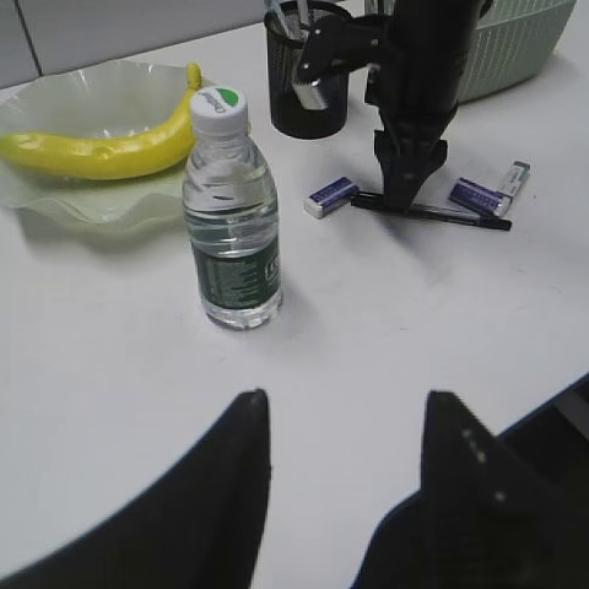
The gripper backs away from the bottle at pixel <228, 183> by moving to the right.
The white cap at pixel <217, 107> reaches the bottle at pixel <228, 183> after moving, by the camera's directions, 0.001 metres right, 0.037 metres down and 0.026 metres forward.
